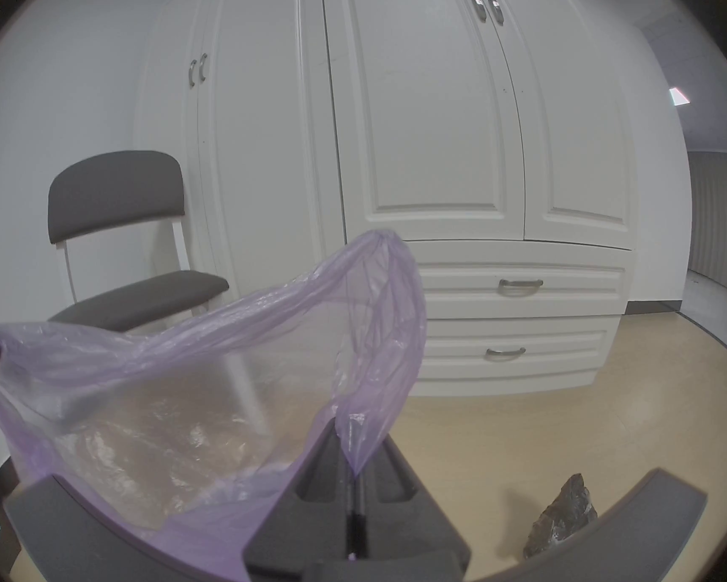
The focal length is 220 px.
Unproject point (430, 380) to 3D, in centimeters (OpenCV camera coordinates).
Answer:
(19.2, 24.9, 57.3)

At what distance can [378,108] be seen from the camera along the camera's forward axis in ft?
1.262

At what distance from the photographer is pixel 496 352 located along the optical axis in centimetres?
49.9

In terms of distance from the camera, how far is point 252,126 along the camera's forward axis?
0.423 meters

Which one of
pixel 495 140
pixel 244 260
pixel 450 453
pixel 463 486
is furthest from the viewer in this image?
pixel 244 260

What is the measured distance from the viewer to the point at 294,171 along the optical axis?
44.9 centimetres

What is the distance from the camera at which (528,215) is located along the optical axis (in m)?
0.403

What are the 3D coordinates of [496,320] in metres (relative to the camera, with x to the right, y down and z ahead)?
(0.323, 0.068, 0.482)

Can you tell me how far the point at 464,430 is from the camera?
46.4 cm

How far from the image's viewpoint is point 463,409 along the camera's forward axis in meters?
0.533

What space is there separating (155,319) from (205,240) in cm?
43.7

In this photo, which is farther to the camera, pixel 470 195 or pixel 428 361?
pixel 428 361

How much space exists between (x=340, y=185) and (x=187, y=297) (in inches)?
14.51

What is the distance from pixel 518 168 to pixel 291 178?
0.496 meters

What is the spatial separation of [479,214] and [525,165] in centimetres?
15.6

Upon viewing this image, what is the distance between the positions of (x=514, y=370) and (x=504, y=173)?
495 mm

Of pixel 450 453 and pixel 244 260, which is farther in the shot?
pixel 244 260

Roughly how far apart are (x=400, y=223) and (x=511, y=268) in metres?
0.266

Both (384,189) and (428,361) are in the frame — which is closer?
(384,189)

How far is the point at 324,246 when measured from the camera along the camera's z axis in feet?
1.627

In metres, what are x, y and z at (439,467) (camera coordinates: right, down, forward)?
(0.172, 0.378, 0.379)

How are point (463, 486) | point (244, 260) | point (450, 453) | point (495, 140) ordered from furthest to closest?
point (244, 260), point (450, 453), point (495, 140), point (463, 486)

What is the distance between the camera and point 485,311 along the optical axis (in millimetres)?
476
